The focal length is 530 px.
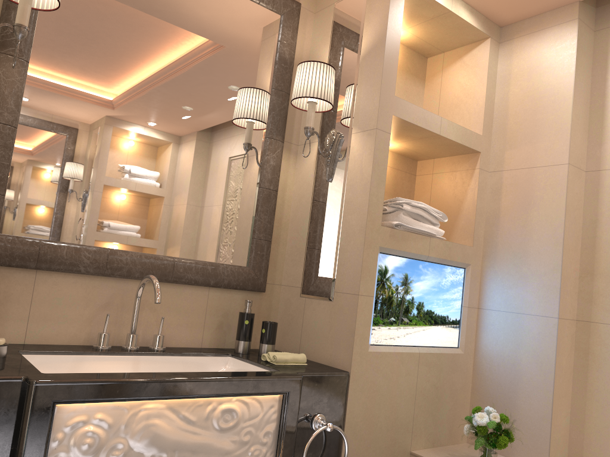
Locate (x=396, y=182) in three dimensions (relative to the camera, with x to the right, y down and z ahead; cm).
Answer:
(46, -23, 264)

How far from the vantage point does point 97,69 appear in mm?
1851

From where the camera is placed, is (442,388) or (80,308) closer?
(80,308)

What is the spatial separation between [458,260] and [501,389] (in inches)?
22.8

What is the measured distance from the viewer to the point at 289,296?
2.29 metres

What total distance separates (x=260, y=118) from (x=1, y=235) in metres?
1.09

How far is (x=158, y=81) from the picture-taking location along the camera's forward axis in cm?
199

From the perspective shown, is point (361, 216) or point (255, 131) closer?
point (361, 216)

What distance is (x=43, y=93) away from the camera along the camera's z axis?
1741mm

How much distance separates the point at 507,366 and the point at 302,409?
3.27ft

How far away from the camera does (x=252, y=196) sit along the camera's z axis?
2237mm

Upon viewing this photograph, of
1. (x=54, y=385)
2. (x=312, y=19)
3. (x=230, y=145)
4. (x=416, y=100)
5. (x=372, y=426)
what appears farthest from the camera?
(x=416, y=100)

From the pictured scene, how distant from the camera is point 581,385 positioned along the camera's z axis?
85.2 inches

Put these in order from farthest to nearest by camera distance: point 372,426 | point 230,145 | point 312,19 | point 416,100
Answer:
point 416,100, point 312,19, point 230,145, point 372,426

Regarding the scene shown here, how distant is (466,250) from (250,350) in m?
1.05

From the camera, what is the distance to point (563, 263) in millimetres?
2156

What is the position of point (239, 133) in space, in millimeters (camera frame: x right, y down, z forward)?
(-274, -396, 2202)

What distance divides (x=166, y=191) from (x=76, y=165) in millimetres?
332

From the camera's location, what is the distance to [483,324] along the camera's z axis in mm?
2387

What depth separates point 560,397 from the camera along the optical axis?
2.13 metres

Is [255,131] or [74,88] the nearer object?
[74,88]

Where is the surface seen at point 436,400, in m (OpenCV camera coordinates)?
(0.56, 0.73, 2.23)

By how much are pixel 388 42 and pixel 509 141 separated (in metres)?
0.78
